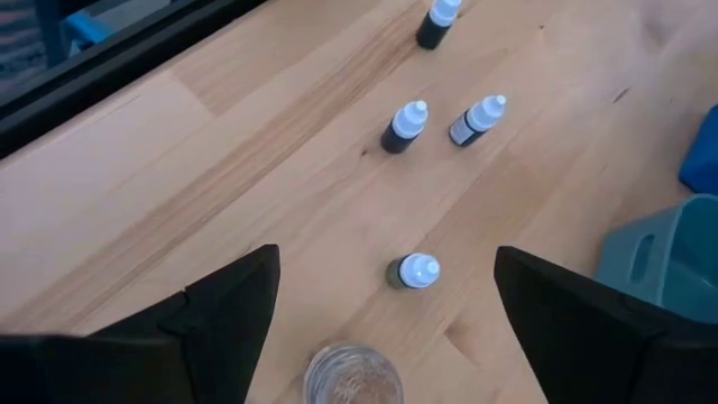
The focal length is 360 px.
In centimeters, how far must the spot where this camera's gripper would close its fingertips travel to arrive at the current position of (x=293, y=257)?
11.1

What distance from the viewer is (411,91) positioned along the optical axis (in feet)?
0.843

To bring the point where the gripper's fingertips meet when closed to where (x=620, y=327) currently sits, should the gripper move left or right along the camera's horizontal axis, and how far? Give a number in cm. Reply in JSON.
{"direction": "right", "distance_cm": 3.5}

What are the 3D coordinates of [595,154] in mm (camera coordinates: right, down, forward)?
(184, -35, 280)

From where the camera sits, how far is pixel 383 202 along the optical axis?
0.230m

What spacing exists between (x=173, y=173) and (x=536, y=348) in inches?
7.75

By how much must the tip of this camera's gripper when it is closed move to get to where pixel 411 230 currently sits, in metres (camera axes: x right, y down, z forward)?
(0.024, 0.001, 0.120)

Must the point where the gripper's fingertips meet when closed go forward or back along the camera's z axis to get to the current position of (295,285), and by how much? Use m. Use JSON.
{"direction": "forward", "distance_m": 0.096}

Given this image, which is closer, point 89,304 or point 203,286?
point 203,286

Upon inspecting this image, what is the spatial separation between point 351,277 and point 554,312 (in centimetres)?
14.3

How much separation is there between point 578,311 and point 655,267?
173 mm

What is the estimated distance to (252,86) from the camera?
9.11 inches

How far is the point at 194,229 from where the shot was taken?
0.201 m

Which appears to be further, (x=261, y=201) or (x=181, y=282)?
(x=261, y=201)

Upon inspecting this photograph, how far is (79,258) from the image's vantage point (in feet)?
0.608

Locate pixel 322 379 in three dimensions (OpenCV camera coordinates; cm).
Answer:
(-1.4, 7.4, 15.0)

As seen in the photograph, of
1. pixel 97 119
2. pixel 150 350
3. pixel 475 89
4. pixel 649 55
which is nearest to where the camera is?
pixel 150 350

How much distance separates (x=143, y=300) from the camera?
18.7cm

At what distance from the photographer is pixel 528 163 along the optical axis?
26.3cm

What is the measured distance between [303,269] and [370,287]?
41 mm

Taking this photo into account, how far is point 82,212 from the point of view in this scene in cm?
19.1

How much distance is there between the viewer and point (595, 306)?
2.68 inches

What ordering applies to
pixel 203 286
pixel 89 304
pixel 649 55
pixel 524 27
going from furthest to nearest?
pixel 649 55, pixel 524 27, pixel 89 304, pixel 203 286

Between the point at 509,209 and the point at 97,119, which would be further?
the point at 509,209

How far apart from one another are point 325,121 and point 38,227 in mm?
165

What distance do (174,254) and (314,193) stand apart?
8.4 cm

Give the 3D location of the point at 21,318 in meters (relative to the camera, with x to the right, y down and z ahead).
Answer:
(-0.160, 0.057, 0.174)
